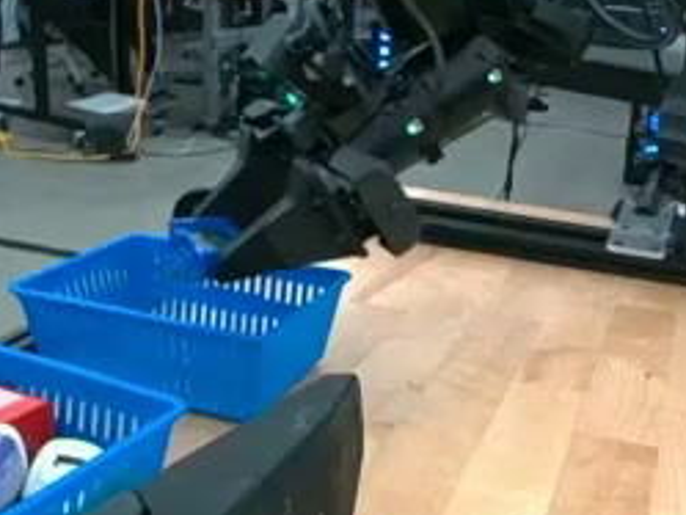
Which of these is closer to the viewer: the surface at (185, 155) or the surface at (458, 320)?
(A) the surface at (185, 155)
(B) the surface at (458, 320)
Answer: B
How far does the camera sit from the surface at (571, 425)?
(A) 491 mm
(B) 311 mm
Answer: A
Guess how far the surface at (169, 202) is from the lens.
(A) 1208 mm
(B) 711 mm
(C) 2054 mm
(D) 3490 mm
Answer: D
